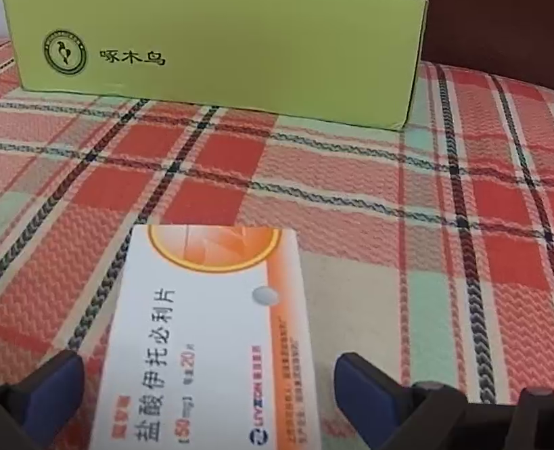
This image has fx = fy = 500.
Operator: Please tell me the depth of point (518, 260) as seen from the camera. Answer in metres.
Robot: 0.226
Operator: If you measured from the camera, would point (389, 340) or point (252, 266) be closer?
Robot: point (252, 266)
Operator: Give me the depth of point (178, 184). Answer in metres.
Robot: 0.253
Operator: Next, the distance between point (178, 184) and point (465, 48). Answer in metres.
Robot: 0.311
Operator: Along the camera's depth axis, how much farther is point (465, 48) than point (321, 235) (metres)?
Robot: 0.185
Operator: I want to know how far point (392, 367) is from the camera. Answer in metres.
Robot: 0.177
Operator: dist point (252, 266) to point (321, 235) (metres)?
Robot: 0.076
